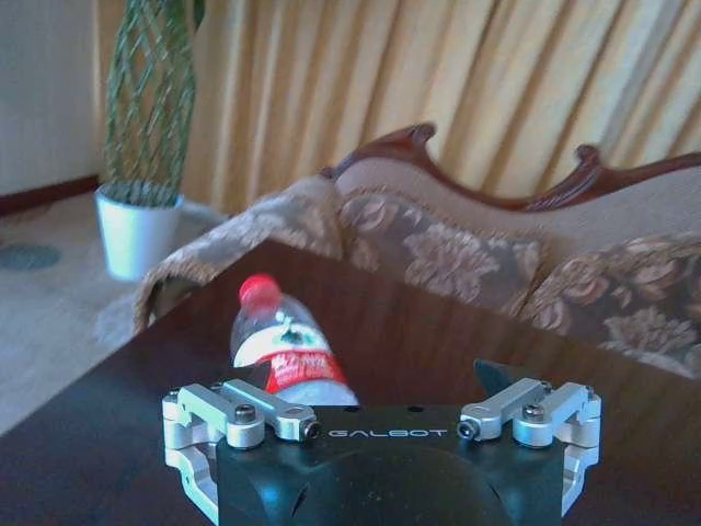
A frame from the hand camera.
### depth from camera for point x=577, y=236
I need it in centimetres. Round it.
~150 centimetres

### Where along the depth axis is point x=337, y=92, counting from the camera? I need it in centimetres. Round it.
~209 centimetres

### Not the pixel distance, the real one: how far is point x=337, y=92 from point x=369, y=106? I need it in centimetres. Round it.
~17 centimetres

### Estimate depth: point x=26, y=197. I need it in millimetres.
~2101 millimetres

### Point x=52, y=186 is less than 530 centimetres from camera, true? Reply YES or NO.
YES

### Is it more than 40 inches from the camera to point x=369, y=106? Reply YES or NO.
YES

